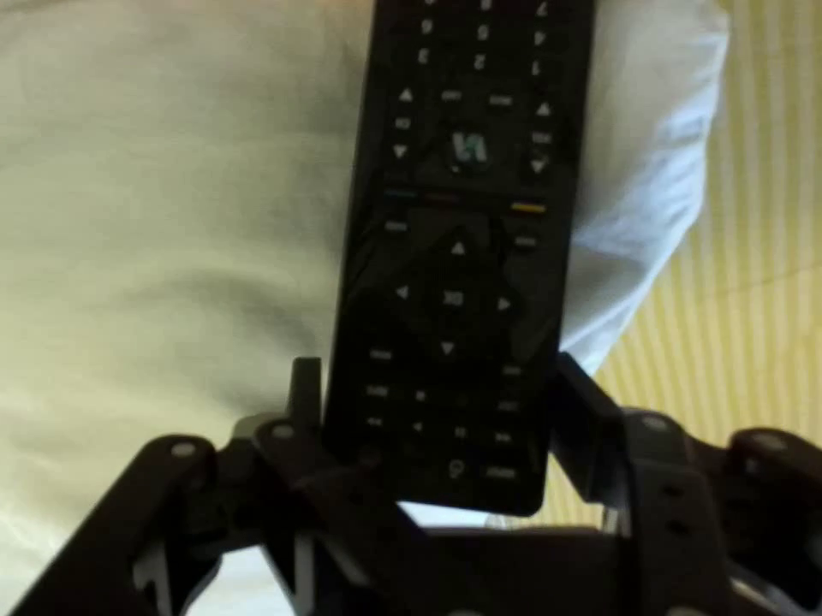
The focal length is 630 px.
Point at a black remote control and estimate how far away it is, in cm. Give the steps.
Location: (469, 139)
Edges: (346, 234), (567, 258)
Span in pixels = sqrt((567 - 346)^2 + (258 - 234)^2) = 222 px
True span: about 5.1 cm
Distance = focal length * true span / span in pixels = 630 * 5.1 / 222 = 14.5 cm
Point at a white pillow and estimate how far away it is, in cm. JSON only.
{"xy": [58, 165], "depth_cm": 19.2}
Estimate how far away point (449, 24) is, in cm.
14.9
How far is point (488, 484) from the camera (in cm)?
14.4
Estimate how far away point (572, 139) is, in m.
0.145
